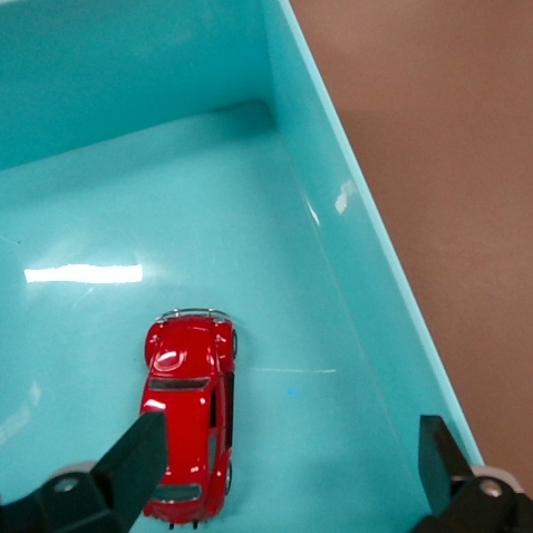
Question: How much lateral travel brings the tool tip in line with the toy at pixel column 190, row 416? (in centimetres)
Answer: Left 5.4 centimetres

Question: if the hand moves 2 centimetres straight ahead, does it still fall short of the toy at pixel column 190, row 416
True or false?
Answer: True

